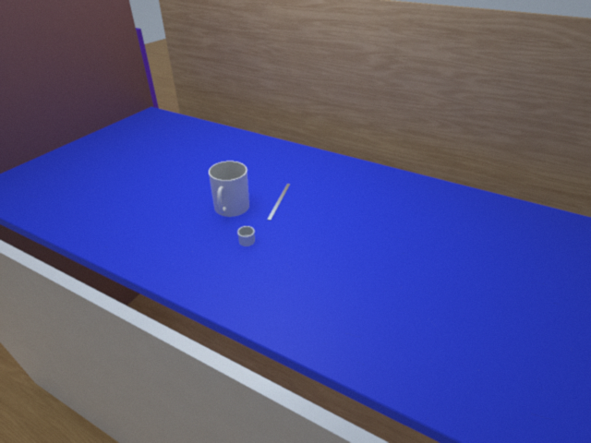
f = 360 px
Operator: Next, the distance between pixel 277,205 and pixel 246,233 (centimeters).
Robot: 14.5
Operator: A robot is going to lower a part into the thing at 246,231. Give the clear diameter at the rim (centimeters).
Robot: 3.5
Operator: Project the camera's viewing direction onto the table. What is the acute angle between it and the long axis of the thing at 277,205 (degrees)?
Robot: 15
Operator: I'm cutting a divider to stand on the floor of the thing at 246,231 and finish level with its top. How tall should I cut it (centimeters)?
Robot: 2.5
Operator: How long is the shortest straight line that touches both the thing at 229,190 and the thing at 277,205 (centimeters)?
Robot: 6.5
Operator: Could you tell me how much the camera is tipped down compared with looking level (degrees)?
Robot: 39
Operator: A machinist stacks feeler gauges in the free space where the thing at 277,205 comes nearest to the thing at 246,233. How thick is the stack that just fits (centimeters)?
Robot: 7.4
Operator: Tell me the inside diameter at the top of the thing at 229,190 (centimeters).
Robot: 9.0
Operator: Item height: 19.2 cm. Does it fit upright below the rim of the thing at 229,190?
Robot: No.
